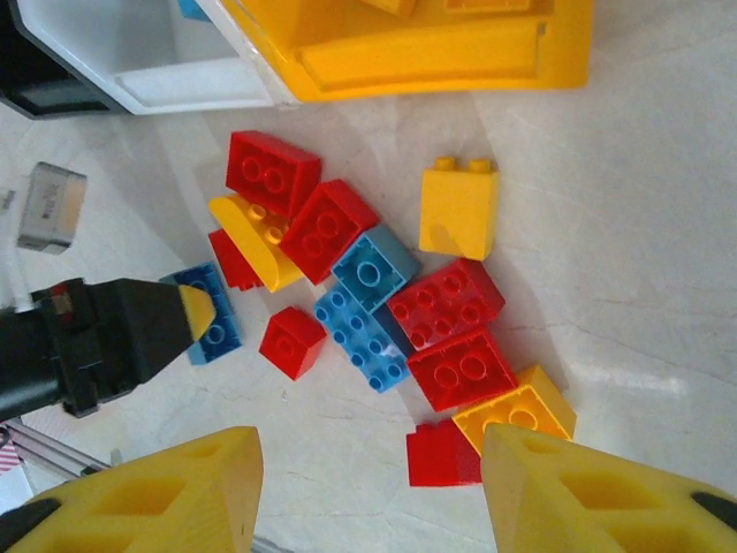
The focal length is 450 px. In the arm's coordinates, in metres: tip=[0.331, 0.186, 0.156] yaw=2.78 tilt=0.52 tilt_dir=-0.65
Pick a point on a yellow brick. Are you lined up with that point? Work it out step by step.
Yellow brick: at (458, 198)
Going straight down, the gripper lands at: (516, 266)
Error right in the image ≈ -0.024 m
Error up in the image ≈ 0.033 m
Image right, in the arm's axes = (cos(yaw), sin(yaw)) = (cos(2.78), sin(2.78)) = (-0.935, 0.354)
Image up, in the arm's axes = (-sin(yaw), cos(yaw)) = (-0.354, -0.935)
Move = error right × image right + error up × image up = -0.024 × (-0.935, 0.354) + 0.033 × (-0.354, -0.935) = (0.011, -0.039) m
New position = tip + move = (0.331, 0.186) + (0.011, -0.039) = (0.342, 0.147) m
Distance to move = √(0.011² + (-0.039)²) = 0.041 m
Lined up (within 0.02 m)? 0.041 ≥ 0.02, so no
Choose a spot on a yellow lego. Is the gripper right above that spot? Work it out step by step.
Yellow lego: at (255, 229)
Going straight down, the gripper lands at: (516, 266)
Error right in the image ≈ -0.134 m
Error up in the image ≈ 0.011 m
Image right, in the arm's axes = (cos(yaw), sin(yaw)) = (cos(2.78), sin(2.78)) = (-0.935, 0.354)
Image up, in the arm's axes = (-sin(yaw), cos(yaw)) = (-0.354, -0.935)
Move = error right × image right + error up × image up = -0.134 × (-0.935, 0.354) + 0.011 × (-0.354, -0.935) = (0.121, -0.058) m
New position = tip + move = (0.331, 0.186) + (0.121, -0.058) = (0.452, 0.128) m
Distance to move = √(0.121² + (-0.058)²) = 0.134 m
Lined up (within 0.02 m)? 0.134 ≥ 0.02, so no
